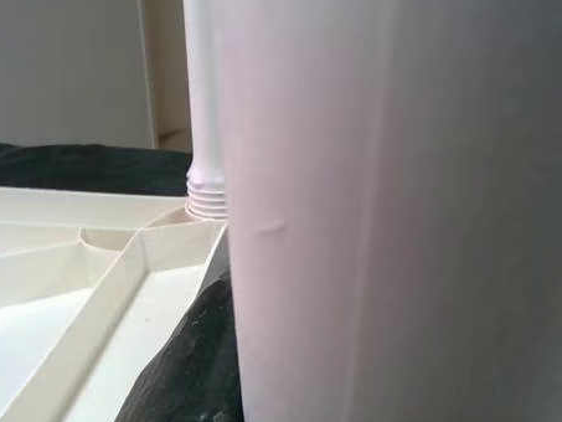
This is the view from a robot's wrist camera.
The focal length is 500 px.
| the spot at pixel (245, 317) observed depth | 0.06 m |
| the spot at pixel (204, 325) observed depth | 0.07 m |
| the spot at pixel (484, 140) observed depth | 0.05 m |
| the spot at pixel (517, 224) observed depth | 0.05 m |
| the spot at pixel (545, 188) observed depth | 0.05 m |
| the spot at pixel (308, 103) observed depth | 0.05 m |
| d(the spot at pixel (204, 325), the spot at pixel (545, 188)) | 0.05 m |
